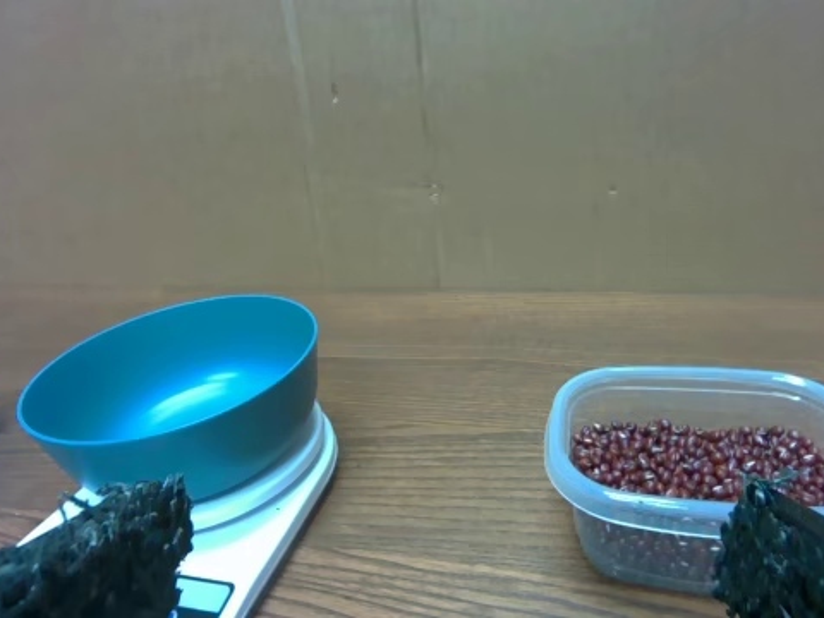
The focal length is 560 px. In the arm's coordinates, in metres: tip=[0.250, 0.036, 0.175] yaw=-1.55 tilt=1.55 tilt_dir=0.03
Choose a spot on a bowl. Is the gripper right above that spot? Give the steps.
Bowl: at (181, 395)
Spot straight below the gripper: below the image
Error right in the image ≈ -0.216 m
Error up in the image ≈ 0.257 m
Image right, in the arm's axes = (cos(yaw), sin(yaw)) = (cos(-1.55), sin(-1.55)) = (0.021, -1.000)
Image up, in the arm's axes = (-sin(yaw), cos(yaw)) = (1.000, 0.021)
Move = error right · image right + error up · image up = -0.216 · (0.021, -1.000) + 0.257 · (1.000, 0.021) = (0.252, 0.221) m
Target = tip + move = (0.250, 0.036) + (0.252, 0.221) = (0.502, 0.257) m
Length of the move = √(0.252² + 0.221²) = 0.335 m
Lined up (within 0.02 m)? 0.335 ≥ 0.02, so no
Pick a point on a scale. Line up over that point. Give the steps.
Scale: at (249, 522)
Spot straight below the gripper: below the image
Error right in the image ≈ -0.135 m
Error up in the image ≈ 0.157 m
Image right, in the arm's axes = (cos(yaw), sin(yaw)) = (cos(-1.55), sin(-1.55)) = (0.021, -1.000)
Image up, in the arm's axes = (-sin(yaw), cos(yaw)) = (1.000, 0.021)
Move = error right · image right + error up · image up = -0.135 · (0.021, -1.000) + 0.157 · (1.000, 0.021) = (0.154, 0.138) m
Target = tip + move = (0.250, 0.036) + (0.154, 0.138) = (0.404, 0.174) m
Length of the move = √(0.154² + 0.138²) = 0.207 m
Already lined up (within 0.02 m)? 0.207 ≥ 0.02, so no
